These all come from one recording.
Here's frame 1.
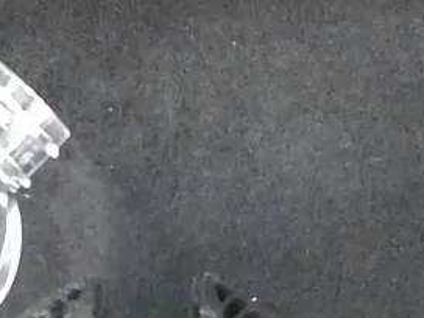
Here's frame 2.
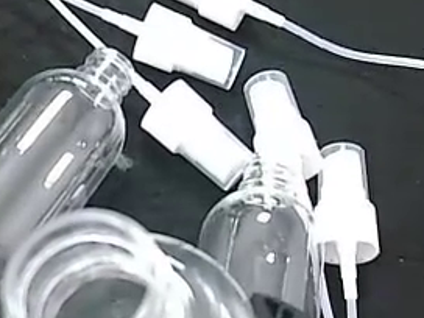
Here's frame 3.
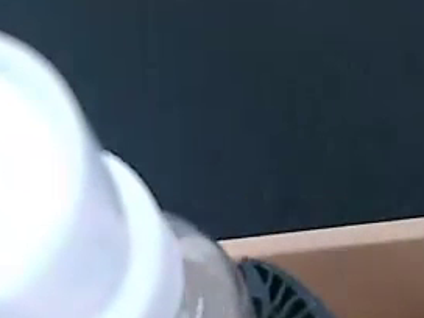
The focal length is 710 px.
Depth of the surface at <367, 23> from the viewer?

The camera sees the surface at <367, 23> at a depth of 282 mm.

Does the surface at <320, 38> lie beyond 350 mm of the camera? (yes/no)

no

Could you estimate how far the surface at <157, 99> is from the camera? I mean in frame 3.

The surface at <157, 99> is at a depth of 255 mm.

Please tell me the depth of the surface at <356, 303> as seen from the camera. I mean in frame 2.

The depth of the surface at <356, 303> is 248 mm.

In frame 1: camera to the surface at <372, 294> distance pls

The surface at <372, 294> lies at roughly 159 mm from the camera.

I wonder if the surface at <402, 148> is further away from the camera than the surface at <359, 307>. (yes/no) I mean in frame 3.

yes

